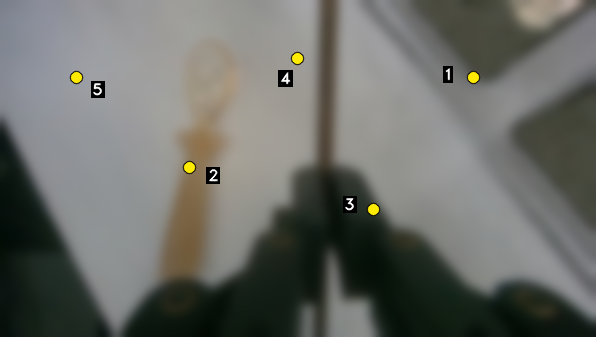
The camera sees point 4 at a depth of 7.3 inches.
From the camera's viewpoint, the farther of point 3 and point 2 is point 2.
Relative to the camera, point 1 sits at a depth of 7.2 inches.
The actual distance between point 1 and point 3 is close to 5.9 inches.
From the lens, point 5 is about 7.3 inches away.
